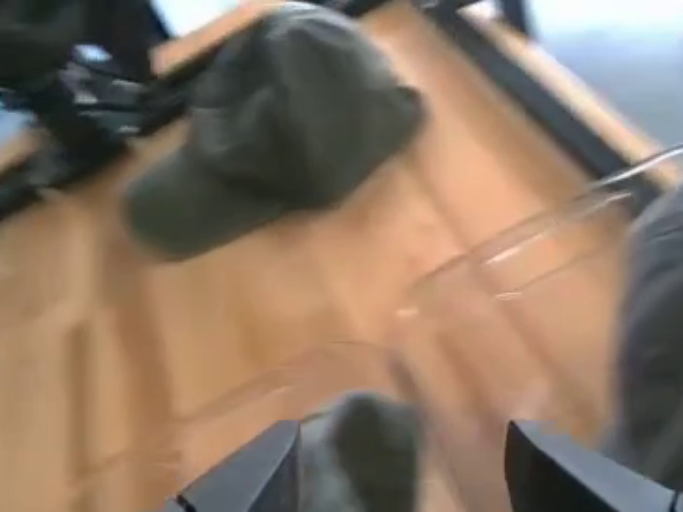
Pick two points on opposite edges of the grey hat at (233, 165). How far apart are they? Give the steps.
Physical size ≈ 24.5 cm
Endpoints: (146, 242), (371, 44)
Size in pixels = √((371 - 146)² + (242 - 44)²) = 300 px
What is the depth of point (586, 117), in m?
0.42
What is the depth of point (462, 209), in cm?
43.1
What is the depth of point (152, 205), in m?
0.51
